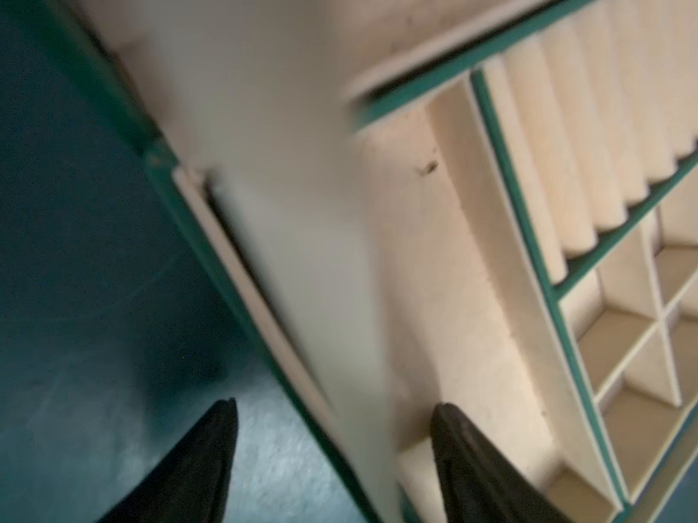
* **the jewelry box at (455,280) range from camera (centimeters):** 9.6
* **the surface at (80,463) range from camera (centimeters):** 8.9
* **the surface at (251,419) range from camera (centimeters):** 10.7
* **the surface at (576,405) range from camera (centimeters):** 10.2
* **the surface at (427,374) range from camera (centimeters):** 10.0
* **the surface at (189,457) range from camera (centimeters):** 7.2
